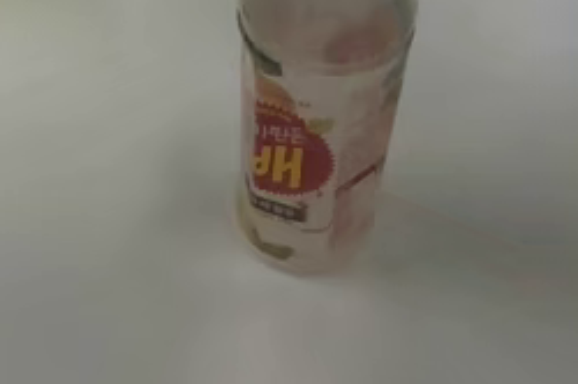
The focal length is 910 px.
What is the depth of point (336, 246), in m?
0.428
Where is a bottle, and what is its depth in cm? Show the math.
Position in the image: (327, 28)
Endpoints: (243, 49), (408, 49)
Size in the image = 408 − 243 = 165 px
Actual size ≈ 6.1 cm
Depth = focal length × actual size / size in the image = 910 × 6.1 / 165 = 33.6 cm
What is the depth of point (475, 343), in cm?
42.7
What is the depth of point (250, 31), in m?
0.330
